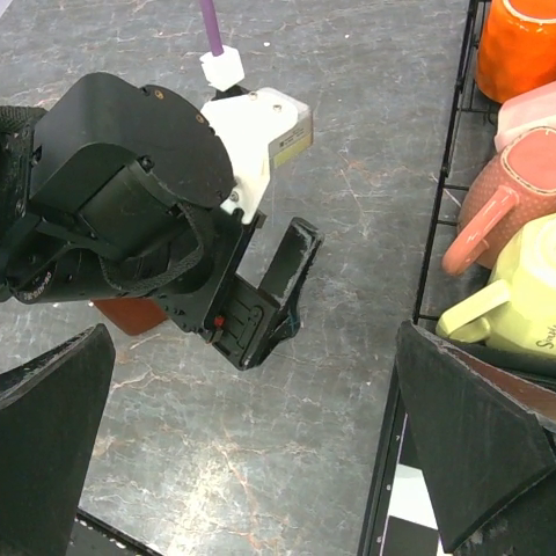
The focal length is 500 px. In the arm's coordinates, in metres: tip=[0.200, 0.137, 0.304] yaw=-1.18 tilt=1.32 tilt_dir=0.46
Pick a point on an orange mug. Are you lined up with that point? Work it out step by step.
Orange mug: pixel (538, 31)
Where the gripper would land if it went straight down: (344, 445)
Offset right in the picture ~ 0.185 m
Offset up in the picture ~ 0.300 m
Picture right, in the arm's axes = (cos(yaw), sin(yaw)) = (cos(-1.18), sin(-1.18)) = (0.381, -0.925)
Picture up, in the arm's axes = (-sin(yaw), cos(yaw)) = (0.925, 0.381)
Move = offset right * picture right + offset up * picture up = 0.185 * (0.381, -0.925) + 0.300 * (0.925, 0.381) = (0.348, -0.057) m
Goal = tip + move = (0.200, 0.137) + (0.348, -0.057) = (0.548, 0.080) m
Length of the move = sqrt(0.348**2 + (-0.057)**2) = 0.353 m
Lined up (within 0.02 m)? 0.353 >= 0.02, so no
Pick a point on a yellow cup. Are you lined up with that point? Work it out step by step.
Yellow cup: pixel (551, 300)
Where the gripper would land if it went straight down: (344, 445)
Offset right in the picture ~ 0.139 m
Offset up in the picture ~ 0.065 m
Picture right, in the arm's axes = (cos(yaw), sin(yaw)) = (cos(-1.18), sin(-1.18)) = (0.381, -0.925)
Picture up, in the arm's axes = (-sin(yaw), cos(yaw)) = (0.925, 0.381)
Move = offset right * picture right + offset up * picture up = 0.139 * (0.381, -0.925) + 0.065 * (0.925, 0.381) = (0.113, -0.104) m
Goal = tip + move = (0.200, 0.137) + (0.113, -0.104) = (0.313, 0.033) m
Length of the move = sqrt(0.113**2 + (-0.104)**2) = 0.154 m
Lined up (within 0.02 m)? 0.154 >= 0.02, so no
